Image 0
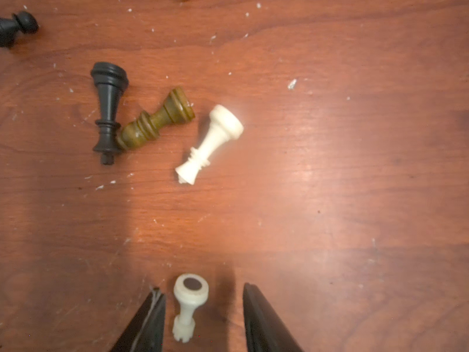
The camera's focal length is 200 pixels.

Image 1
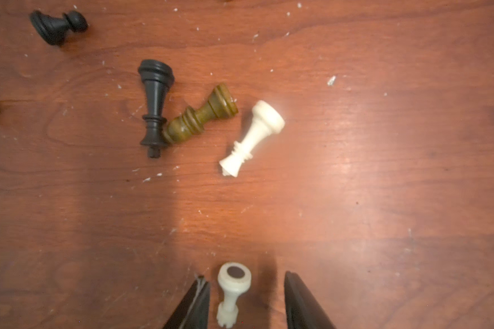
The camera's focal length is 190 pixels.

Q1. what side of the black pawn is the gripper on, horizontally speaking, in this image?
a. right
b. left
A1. a

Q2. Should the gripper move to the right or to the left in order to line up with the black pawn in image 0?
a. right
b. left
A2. b

